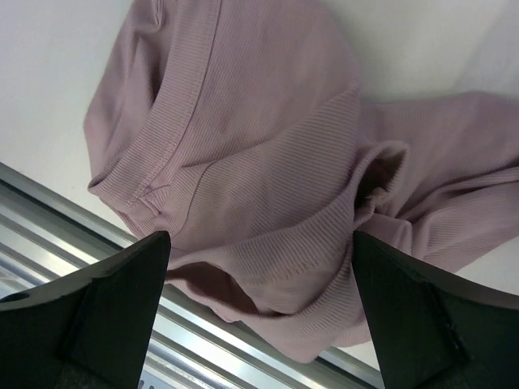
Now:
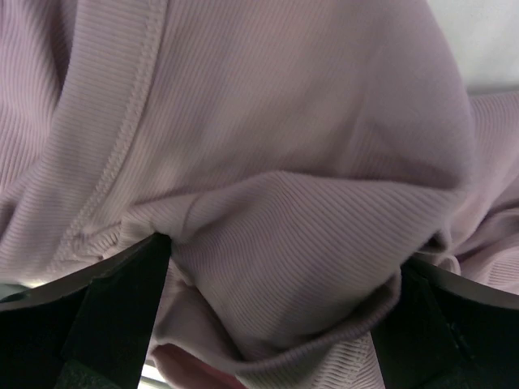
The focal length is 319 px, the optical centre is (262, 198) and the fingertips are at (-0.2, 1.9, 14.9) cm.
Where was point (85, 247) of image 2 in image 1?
[151, 195]
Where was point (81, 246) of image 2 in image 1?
[149, 193]
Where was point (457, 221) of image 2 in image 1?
[396, 197]
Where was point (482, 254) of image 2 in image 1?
[424, 217]
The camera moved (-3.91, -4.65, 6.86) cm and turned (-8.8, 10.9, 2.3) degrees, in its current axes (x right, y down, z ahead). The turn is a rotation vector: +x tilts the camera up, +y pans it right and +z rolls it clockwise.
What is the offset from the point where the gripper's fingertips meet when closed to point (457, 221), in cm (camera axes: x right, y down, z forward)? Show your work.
Same point in image 1: (396, 197)
Lens distortion: small
With the camera's turn undone = (396, 197) rotated by (8.8, -10.9, -2.3) degrees = (329, 145)
Disparity in x = 329 - 457 = -128 px
Pixels from centre = 329 - 262 = 67 px
Depth = (focal length * move right - pixels from centre * move ahead) / disparity = (319 * (-3.91) - 67 * 6.86) / (-128) = (-1247.29 - 459.62) / (-128) = -1706.91 / (-128) = 13.3 cm
Right of the camera = (x - centre x) * depth / focal length = (457 - 262) * 13.3 / 319 = 8.1 cm
Down from the camera = (y - centre y) * depth / focal length = (221 - 198) * 13.3 / 319 = 1.0 cm
Offset = (right, down, depth) - fingertips = (8.1, 1.0, 13.3) - (-0.2, 1.9, 14.9) = (8.3, -0.9, -1.6) cm
Between the fingers? no
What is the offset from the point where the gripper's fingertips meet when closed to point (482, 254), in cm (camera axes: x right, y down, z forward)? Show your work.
Same point in image 1: (424, 217)
Lens distortion: small
With the camera's turn undone = (424, 217) rotated by (8.8, -10.9, -2.3) degrees = (354, 163)
Disparity in x = 354 - 482 = -128 px
Pixels from centre = 354 - 262 = 92 px
Depth = (focal length * move right - pixels from centre * move ahead) / disparity = (319 * (-3.91) - 92 * 6.86) / (-128) = (-1247.29 - 631.12) / (-128) = -1878.41 / (-128) = 14.7 cm
Right of the camera ≈ 10.3 cm
Down from the camera ≈ 2.6 cm
Offset = (right, down, depth) - fingertips = (10.3, 2.6, 14.7) - (-0.2, 1.9, 14.9) = (10.5, 0.7, -0.2) cm
Between the fingers? no
